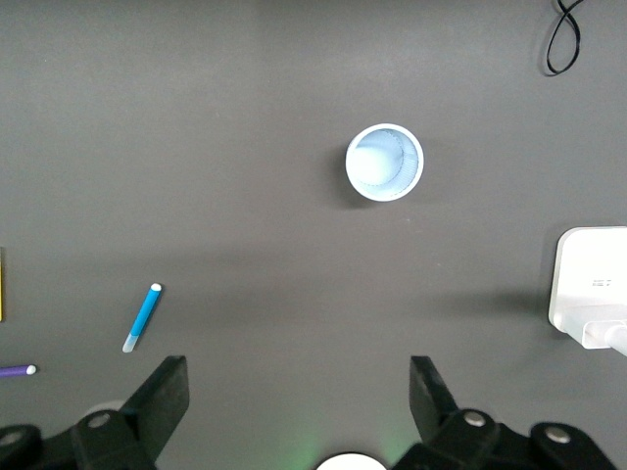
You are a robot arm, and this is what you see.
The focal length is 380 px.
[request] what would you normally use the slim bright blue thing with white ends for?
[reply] drawing or writing
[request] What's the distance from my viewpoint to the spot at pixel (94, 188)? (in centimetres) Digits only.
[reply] 55.2
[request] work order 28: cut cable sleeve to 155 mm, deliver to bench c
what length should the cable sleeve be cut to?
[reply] 155 mm
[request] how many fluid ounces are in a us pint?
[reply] 16 fluid ounces
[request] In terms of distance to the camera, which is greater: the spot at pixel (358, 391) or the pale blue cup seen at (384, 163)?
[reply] spot at pixel (358, 391)
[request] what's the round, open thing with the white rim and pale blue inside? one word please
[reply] cup
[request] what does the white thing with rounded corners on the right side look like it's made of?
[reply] it looks like it's made of smooth white plastic.
